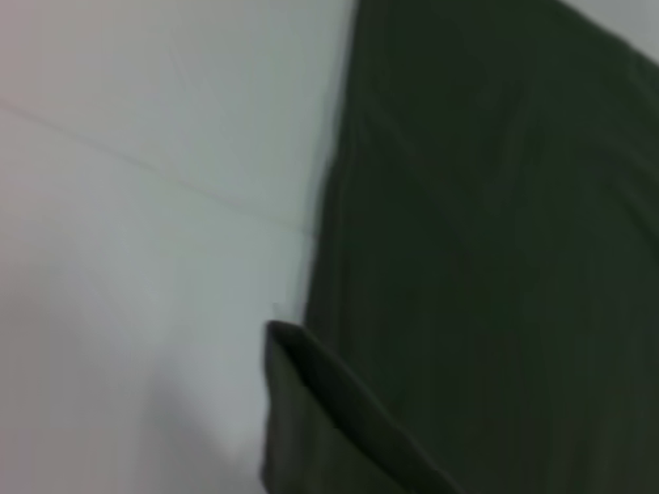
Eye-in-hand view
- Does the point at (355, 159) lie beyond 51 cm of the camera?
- no
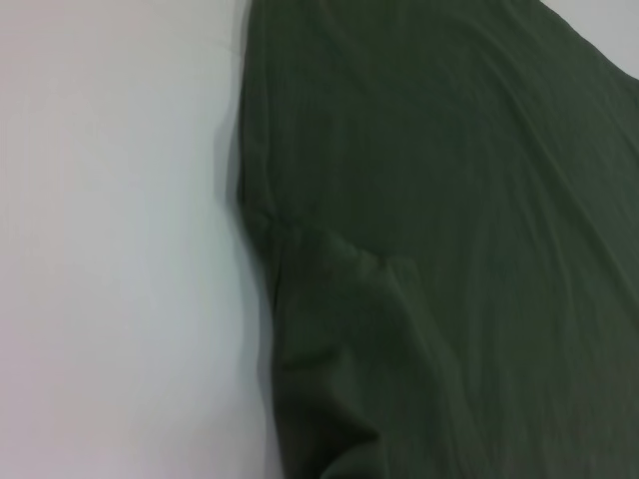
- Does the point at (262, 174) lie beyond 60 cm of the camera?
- no
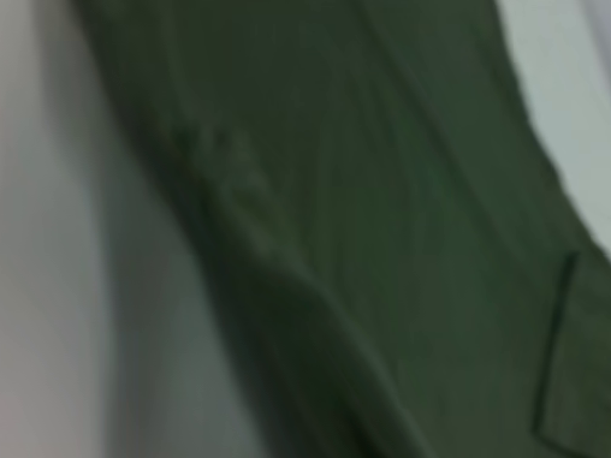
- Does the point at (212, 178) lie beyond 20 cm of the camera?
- yes
